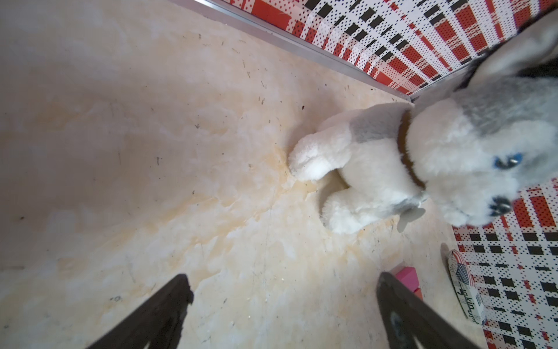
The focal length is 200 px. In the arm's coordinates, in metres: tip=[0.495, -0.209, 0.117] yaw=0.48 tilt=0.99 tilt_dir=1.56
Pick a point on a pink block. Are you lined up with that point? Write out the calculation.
Pink block: at (407, 277)
Spot straight below the gripper: (215, 269)
Gap right in the picture ≈ 0.312 m
Gap up in the picture ≈ -0.025 m
Picture right, in the arm's axes = (cos(yaw), sin(yaw)) = (cos(0.48), sin(0.48)) = (0.887, 0.462)
Picture up, in the arm's axes = (-sin(yaw), cos(yaw)) = (-0.462, 0.887)
Move = gap right · picture right + gap up · picture up = 0.312 · (0.887, 0.462) + (-0.025) · (-0.462, 0.887) = (0.288, 0.122) m
Goal = tip + move = (0.495, -0.209) + (0.288, 0.122) = (0.783, -0.087) m
Distance to move = √(0.288² + 0.122²) = 0.313 m
Lined up (within 0.02 m)? 0.313 ≥ 0.02, so no
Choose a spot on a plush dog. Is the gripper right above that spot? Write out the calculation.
Plush dog: at (460, 149)
Spot straight below the gripper: (215, 269)
Gap right in the picture ≈ 0.113 m
Gap up in the picture ≈ 0.076 m
Picture right, in the arm's axes = (cos(yaw), sin(yaw)) = (cos(0.48), sin(0.48)) = (0.887, 0.462)
Picture up, in the arm's axes = (-sin(yaw), cos(yaw)) = (-0.462, 0.887)
Move = gap right · picture right + gap up · picture up = 0.113 · (0.887, 0.462) + 0.076 · (-0.462, 0.887) = (0.065, 0.120) m
Goal = tip + move = (0.495, -0.209) + (0.065, 0.120) = (0.560, -0.089) m
Distance to move = √(0.065² + 0.120²) = 0.136 m
Lined up (within 0.02 m)? 0.136 ≥ 0.02, so no
